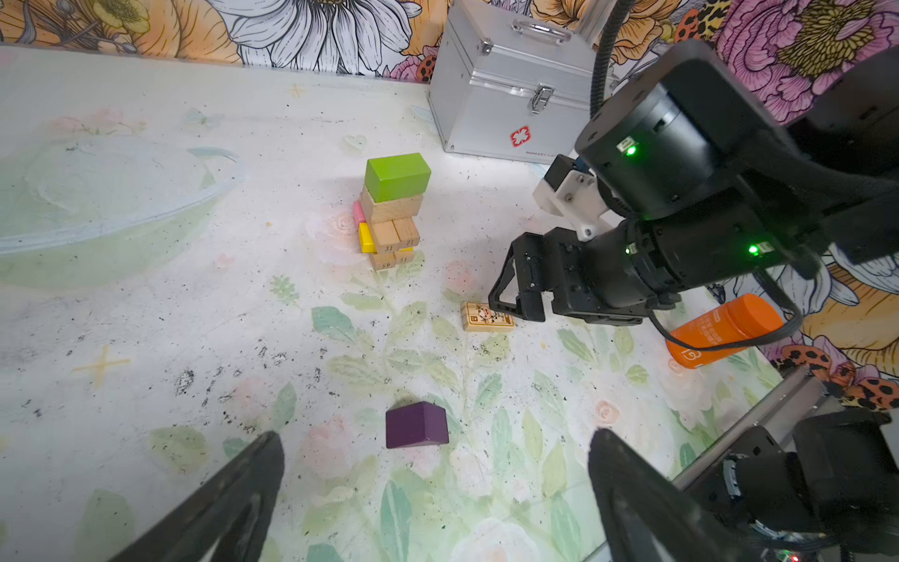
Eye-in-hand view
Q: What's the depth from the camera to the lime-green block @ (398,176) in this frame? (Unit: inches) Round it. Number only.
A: 12
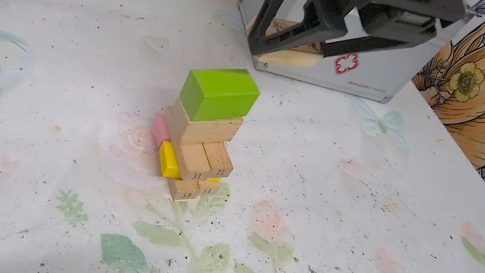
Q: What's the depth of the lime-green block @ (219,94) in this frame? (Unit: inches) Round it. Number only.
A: 12
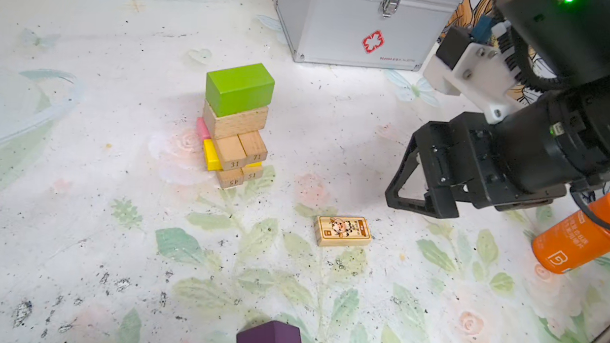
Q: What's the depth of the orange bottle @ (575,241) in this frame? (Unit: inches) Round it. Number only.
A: 16
